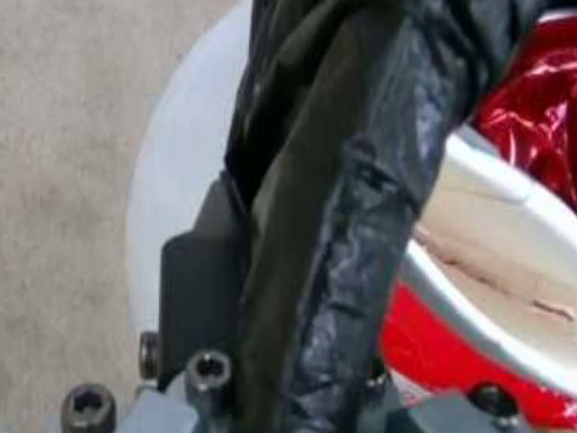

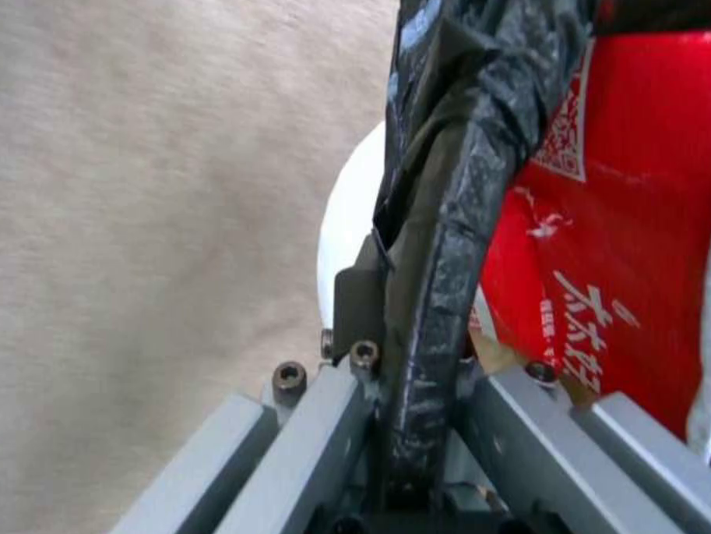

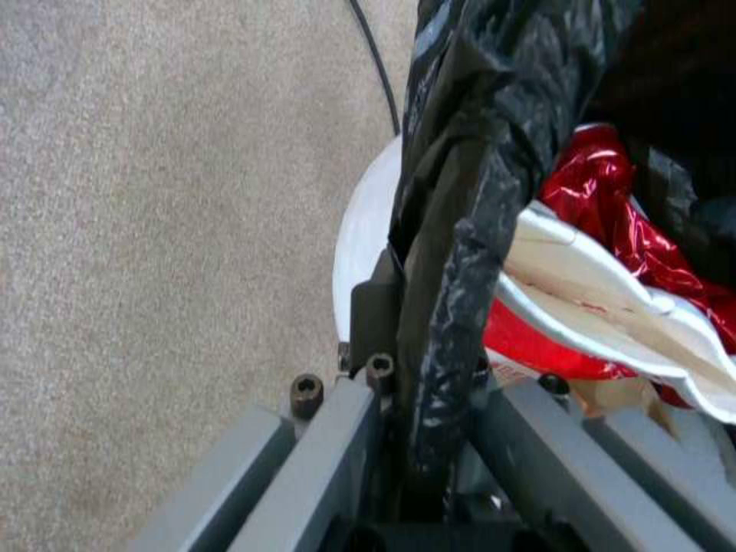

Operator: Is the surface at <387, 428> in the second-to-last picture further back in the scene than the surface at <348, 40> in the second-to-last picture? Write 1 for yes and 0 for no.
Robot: 0
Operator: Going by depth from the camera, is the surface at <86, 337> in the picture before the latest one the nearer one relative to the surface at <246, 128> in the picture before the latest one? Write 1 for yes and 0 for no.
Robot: 1
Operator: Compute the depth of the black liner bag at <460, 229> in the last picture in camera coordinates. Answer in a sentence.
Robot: Relative to the camera, the black liner bag at <460, 229> in the last picture sits at a depth of 2.8 in.
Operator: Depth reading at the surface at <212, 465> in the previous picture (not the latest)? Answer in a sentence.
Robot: The distance from the camera to the surface at <212, 465> in the previous picture (not the latest) comes out to 2.8 in.
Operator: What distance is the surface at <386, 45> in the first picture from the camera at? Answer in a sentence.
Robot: The camera sees the surface at <386, 45> in the first picture at a depth of 3.0 in.
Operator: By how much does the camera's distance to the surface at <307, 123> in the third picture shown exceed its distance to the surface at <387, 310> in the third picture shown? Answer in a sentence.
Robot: Subtracting the depth of the surface at <387, 310> in the third picture shown from that of the surface at <307, 123> in the third picture shown gives 10.9 in.
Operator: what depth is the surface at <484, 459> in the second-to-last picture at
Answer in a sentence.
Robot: From the lens, the surface at <484, 459> in the second-to-last picture is about 3.5 in away.
